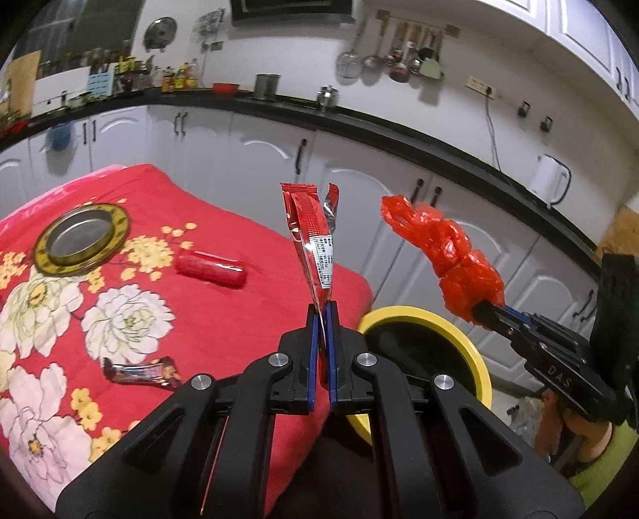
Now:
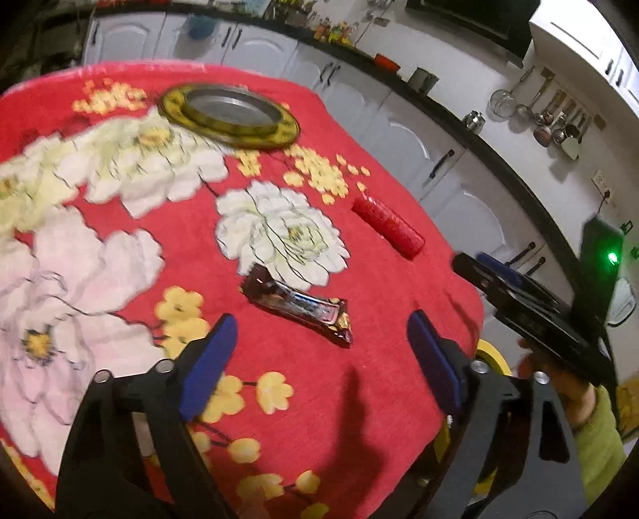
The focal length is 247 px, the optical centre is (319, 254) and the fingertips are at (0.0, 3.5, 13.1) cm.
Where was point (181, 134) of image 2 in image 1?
[51, 282]
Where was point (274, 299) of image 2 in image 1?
[119, 376]
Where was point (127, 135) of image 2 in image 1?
[23, 301]
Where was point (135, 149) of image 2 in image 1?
[30, 310]
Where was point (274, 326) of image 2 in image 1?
[128, 392]
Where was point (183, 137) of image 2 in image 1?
[52, 284]
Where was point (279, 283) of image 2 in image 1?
[116, 365]
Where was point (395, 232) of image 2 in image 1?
[213, 274]
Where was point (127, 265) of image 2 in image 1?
[52, 387]
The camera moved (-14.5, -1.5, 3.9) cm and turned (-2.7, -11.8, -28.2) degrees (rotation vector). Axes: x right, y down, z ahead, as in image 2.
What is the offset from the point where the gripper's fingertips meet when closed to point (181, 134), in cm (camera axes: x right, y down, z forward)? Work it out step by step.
In image 1: (51, 282)
Lens distortion: too large to triangulate
Depth ~ 19.1 cm
Right of the camera ~ -13.4 cm
Down from the camera ~ -11.7 cm
From the fingertips = (right, down, depth) - fingertips = (-13.4, -11.7, 19.1) - (0.0, 3.5, 13.1) = (-13.4, -15.2, 6.0) cm
Between the fingers? no
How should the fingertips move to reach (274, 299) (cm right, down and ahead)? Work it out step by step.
In image 1: (119, 376)
Lens distortion: too large to triangulate
Depth ~ 14.3 cm
Right of the camera = (x - centre x) * depth / focal length = (274 - 319) * 14.3 / 247 = -2.6 cm
Down from the camera = (y - centre y) * depth / focal length = (299 - 254) * 14.3 / 247 = 2.6 cm
From the fingertips = (right, down, depth) - fingertips = (-2.6, 2.6, 14.3) - (0.0, 3.5, 13.1) = (-2.6, -0.9, 1.2) cm
Between the fingers? maybe
